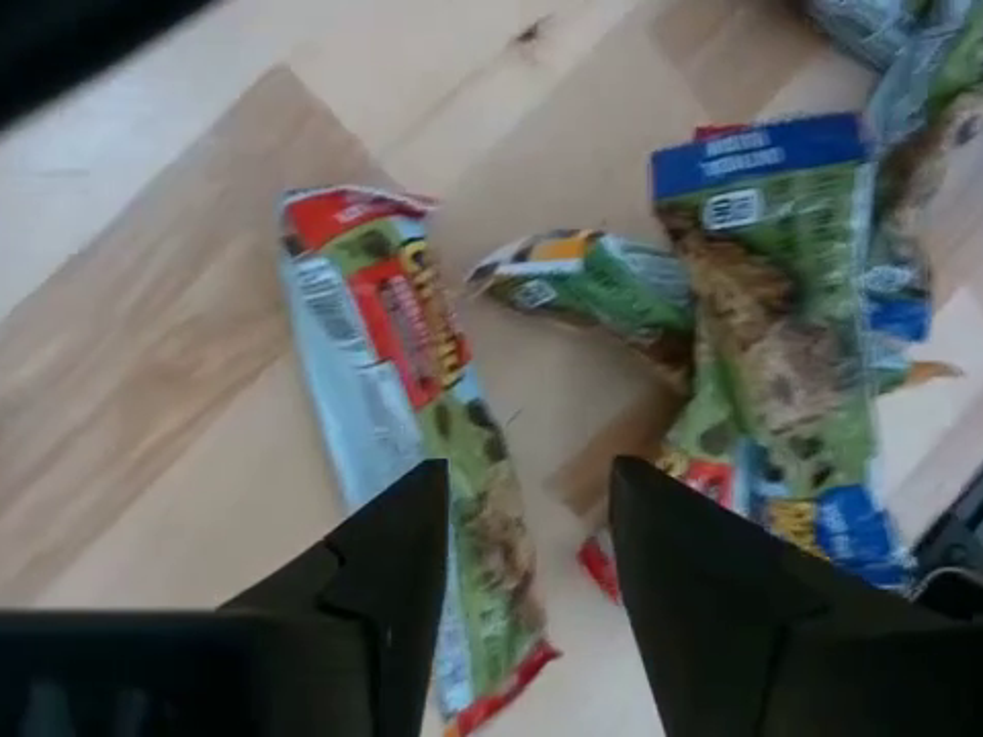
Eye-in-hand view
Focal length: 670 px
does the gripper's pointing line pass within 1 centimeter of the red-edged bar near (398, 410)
nope

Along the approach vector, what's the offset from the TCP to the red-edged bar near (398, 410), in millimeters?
35 millimeters

